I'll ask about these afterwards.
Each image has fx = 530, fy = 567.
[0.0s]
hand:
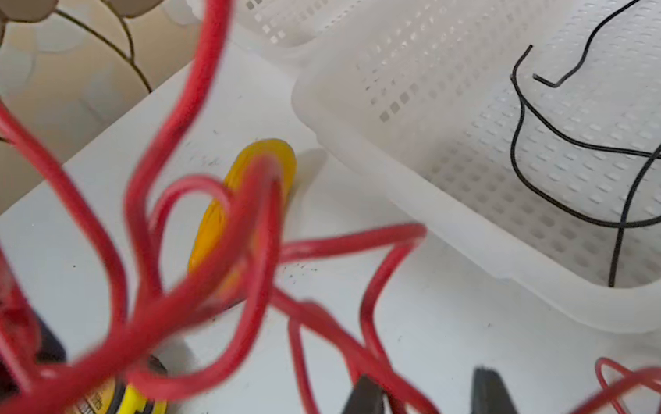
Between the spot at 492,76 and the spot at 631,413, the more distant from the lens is the spot at 492,76.
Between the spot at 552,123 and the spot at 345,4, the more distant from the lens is the spot at 345,4.
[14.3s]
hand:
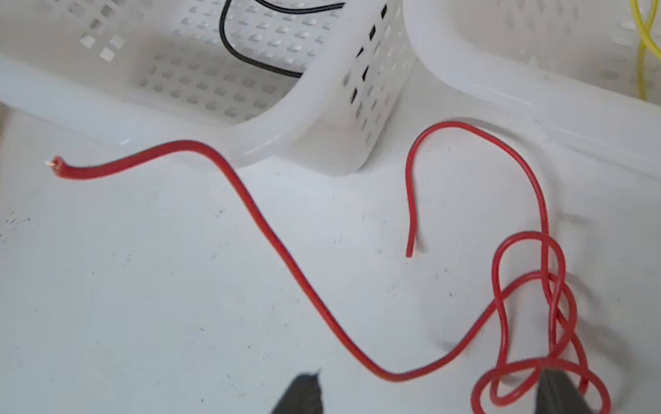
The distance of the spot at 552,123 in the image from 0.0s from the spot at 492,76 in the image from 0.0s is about 6.8 centimeters.
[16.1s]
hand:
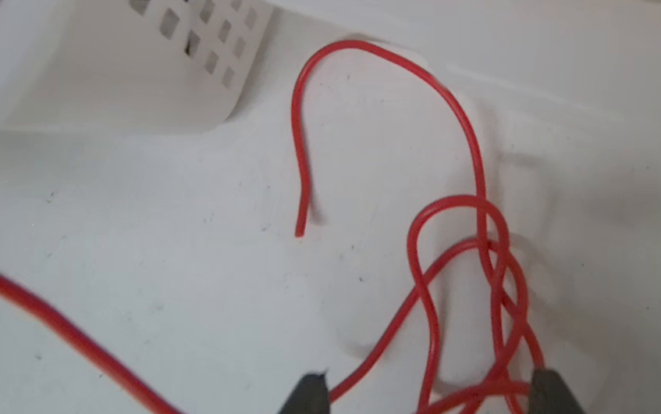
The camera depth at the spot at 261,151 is 19.6 centimeters.
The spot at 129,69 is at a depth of 13.3 centimeters.
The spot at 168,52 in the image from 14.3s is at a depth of 35.7 centimeters.
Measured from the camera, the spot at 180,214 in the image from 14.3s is 31.0 centimeters away.
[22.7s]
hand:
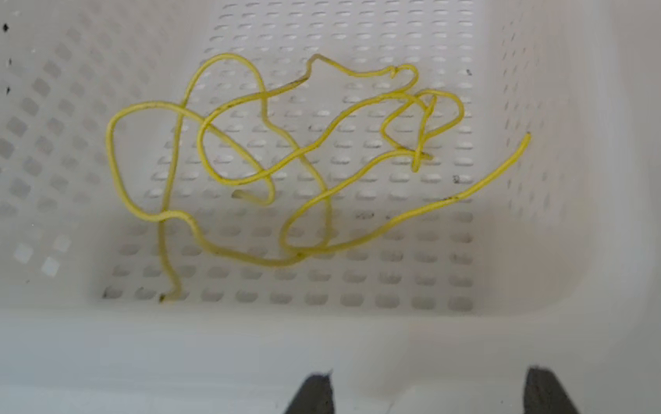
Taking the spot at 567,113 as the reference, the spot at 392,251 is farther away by 8.7 centimeters.
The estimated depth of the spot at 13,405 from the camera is 26.4 centimeters.
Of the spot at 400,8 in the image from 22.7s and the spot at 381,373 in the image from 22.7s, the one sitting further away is the spot at 400,8 in the image from 22.7s.
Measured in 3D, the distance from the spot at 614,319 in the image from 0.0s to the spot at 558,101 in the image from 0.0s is 23.2 centimeters.
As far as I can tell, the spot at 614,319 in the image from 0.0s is 17.1 centimeters from the camera.
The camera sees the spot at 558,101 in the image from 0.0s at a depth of 36.2 centimeters.
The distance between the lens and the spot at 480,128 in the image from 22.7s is 26.0 centimeters.
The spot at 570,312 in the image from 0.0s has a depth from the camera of 18.1 centimeters.
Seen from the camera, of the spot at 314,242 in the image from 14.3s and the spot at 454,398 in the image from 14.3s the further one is the spot at 314,242 in the image from 14.3s.
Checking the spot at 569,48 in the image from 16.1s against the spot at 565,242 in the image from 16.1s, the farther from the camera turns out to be the spot at 565,242 in the image from 16.1s.
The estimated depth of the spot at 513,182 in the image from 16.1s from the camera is 15.8 centimeters.
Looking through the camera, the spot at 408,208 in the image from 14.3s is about 25.2 centimeters away.
